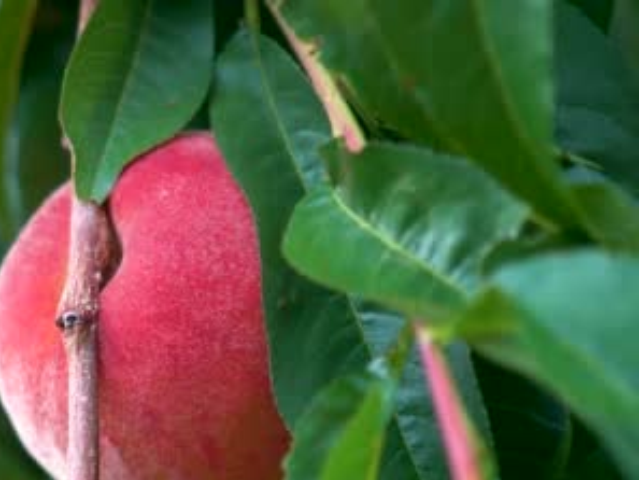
Could you tell me how far apart the twig @ (457, 440) and the shaded leaf @ (403, 229) really are? [cm] 6.4 centimetres
Is the red peach @ (153, 349) in excess of 90 centimetres from the lens? No
What's the camera depth reading for the twig @ (457, 440)? [cm] 40.0 centimetres
Would you say the narrow leaf @ (310, 311) sits under 20 centimetres away from the camera? No
